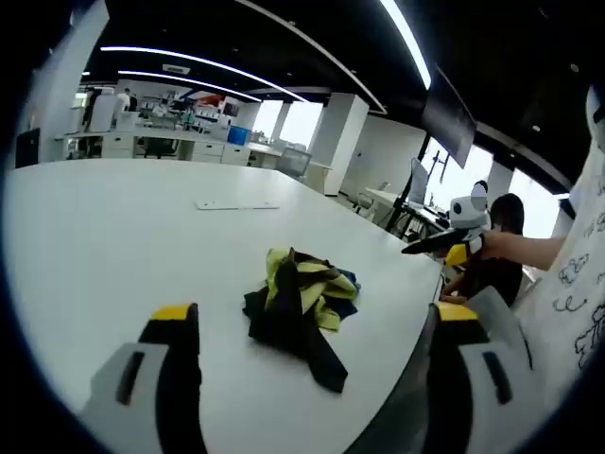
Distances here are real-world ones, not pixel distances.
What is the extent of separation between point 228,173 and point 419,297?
939mm

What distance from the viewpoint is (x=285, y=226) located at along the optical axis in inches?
22.70

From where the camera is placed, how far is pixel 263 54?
10.207ft

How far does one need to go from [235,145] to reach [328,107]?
10.124 feet

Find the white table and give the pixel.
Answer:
[113, 236]

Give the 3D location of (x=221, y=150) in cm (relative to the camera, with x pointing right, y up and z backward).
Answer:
(-112.0, 87.8, -220.3)

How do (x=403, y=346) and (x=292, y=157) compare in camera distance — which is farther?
(x=292, y=157)

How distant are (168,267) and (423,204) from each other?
1.303 metres

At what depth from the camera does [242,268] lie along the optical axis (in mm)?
346

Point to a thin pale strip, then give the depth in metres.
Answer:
[236,204], 0.598 metres

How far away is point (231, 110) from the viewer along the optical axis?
4.462 m

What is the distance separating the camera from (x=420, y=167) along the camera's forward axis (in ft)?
3.137

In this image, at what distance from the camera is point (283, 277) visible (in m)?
0.245

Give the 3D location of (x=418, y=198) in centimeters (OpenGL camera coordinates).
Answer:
(62.1, 13.3, -103.4)

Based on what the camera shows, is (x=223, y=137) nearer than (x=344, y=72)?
Yes

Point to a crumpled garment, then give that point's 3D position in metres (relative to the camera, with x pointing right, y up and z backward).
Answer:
(298, 303), at (-0.016, -0.101, -0.232)

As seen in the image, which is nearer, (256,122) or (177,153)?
(177,153)

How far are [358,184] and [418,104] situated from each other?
270.4cm

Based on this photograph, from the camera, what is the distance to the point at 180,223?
15.27 inches

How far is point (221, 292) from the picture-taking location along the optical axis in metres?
0.272
